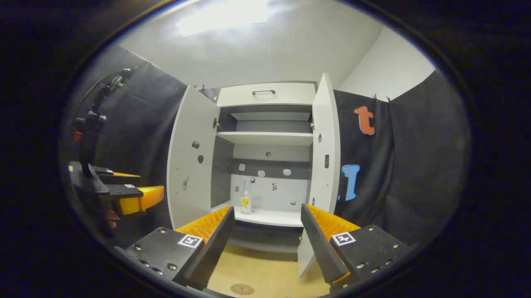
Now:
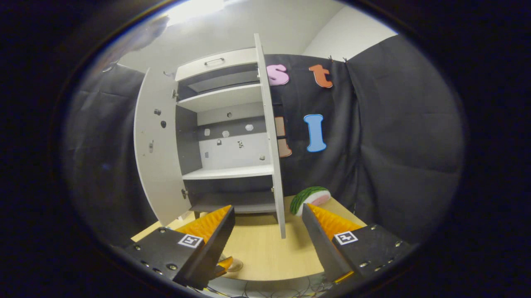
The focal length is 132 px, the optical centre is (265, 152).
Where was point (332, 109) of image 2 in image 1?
[370, 159]
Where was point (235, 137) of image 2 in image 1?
[270, 179]
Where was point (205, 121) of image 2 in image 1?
[242, 155]
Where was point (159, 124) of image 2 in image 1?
[196, 159]
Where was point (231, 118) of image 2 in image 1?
[270, 159]
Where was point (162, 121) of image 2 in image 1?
[200, 156]
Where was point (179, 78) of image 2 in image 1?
[222, 103]
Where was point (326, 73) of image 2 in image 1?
[370, 116]
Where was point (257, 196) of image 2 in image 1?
[281, 239]
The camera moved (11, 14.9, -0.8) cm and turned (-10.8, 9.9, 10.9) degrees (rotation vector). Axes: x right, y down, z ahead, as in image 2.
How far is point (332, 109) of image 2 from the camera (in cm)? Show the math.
Match in image 1: (370, 159)
Lens distortion: too large to triangulate
Depth by eye ≈ 93.5 cm
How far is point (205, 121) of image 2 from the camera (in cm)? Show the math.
Match in image 1: (242, 155)
Lens distortion: too large to triangulate
Depth by eye ≈ 82.7 cm
